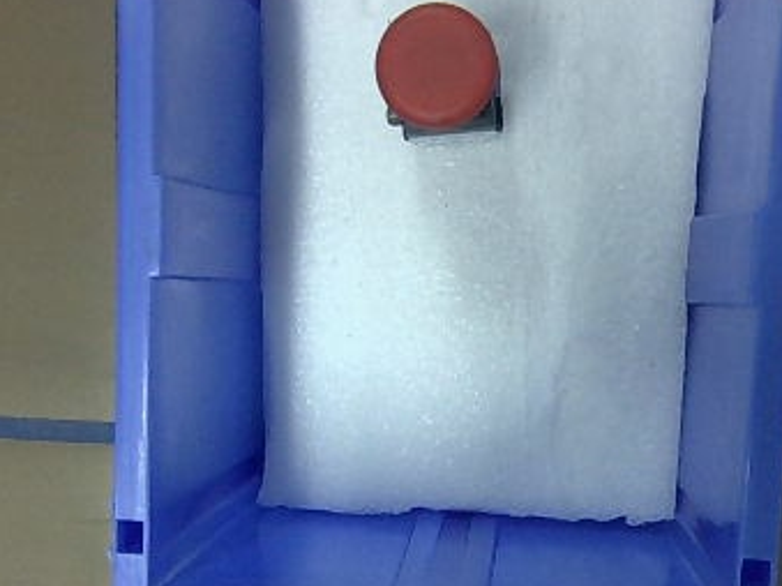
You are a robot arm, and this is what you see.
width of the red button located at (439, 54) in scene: 4 centimeters
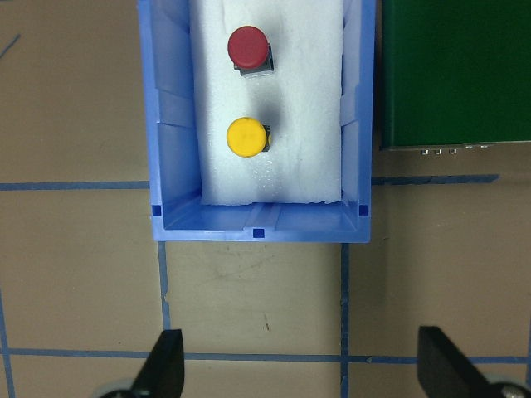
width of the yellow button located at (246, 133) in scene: 4 centimeters
